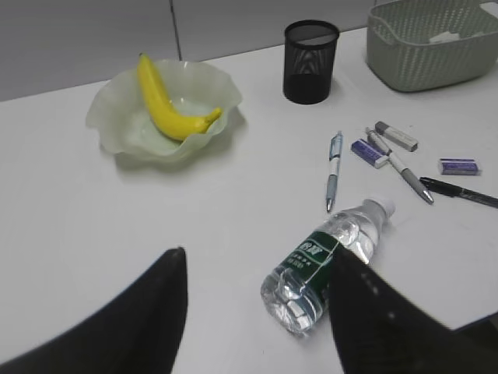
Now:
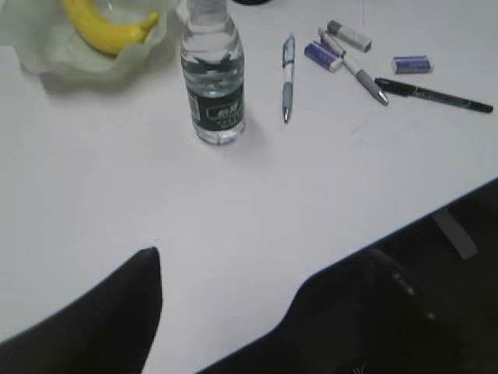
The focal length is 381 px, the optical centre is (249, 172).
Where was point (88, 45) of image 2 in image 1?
[159, 131]
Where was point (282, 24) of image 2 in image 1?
[331, 122]
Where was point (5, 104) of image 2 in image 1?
[83, 176]
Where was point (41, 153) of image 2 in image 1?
[104, 222]
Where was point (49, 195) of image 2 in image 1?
[104, 260]
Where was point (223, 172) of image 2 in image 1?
[264, 255]
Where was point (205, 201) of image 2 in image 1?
[243, 281]
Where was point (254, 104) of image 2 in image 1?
[299, 192]
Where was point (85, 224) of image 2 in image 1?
hidden
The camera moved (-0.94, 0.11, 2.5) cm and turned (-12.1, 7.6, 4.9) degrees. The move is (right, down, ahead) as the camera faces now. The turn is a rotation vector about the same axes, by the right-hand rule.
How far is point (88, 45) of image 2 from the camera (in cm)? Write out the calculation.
Same point in image 1: (159, 131)
Lens distortion: small
Without the rotation = (159, 131) rotated by (12.1, -7.6, -4.9) degrees = (91, 54)
Parallax in y = 54 − 45 = 9 px, too small to triangulate
Depth ≈ 48.8 cm
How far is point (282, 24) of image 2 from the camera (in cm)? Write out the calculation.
Same point in image 1: (331, 122)
Lens distortion: small
Without the rotation = (331, 122) rotated by (12.1, -7.6, -4.9) degrees = (274, 33)
Parallax in y = 33 − 24 = 9 px, too small to triangulate
Depth ≈ 51.4 cm
